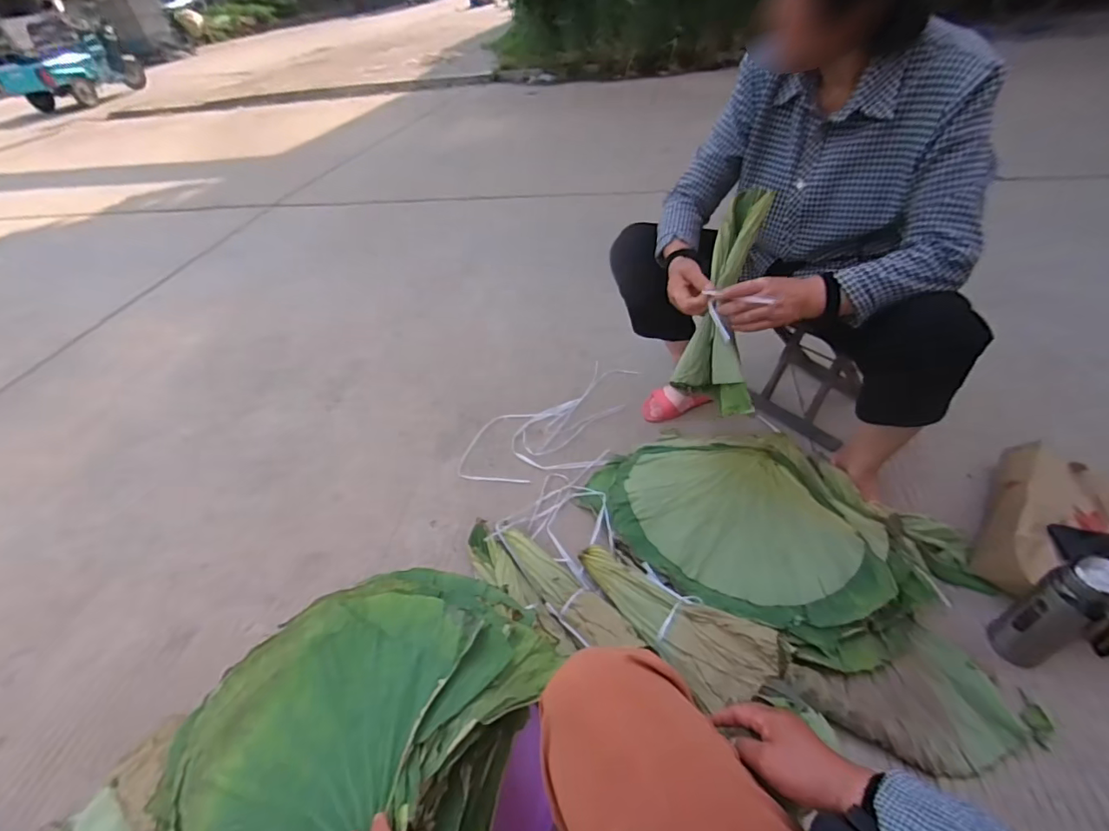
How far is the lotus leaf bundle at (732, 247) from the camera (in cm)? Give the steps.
Opposite edges: (744, 191), (722, 415)
Real span ≈ 39.8 cm
Span in pixels = √((744 − 722)² + (415 − 191)²) = 225 px
Focal length ≈ 510 px
Depth = focal length × real span / span in pixels = 510 × 39.8 / 225 = 90.2 cm
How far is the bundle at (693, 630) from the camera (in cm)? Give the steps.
Opposite edges: (598, 545), (736, 703)
Real span ≈ 38.7 cm
Span in pixels = √((736 − 598)² + (703 − 545)²) = 210 px
Depth = focal length × real span / span in pixels = 510 × 38.7 / 210 = 94.0 cm
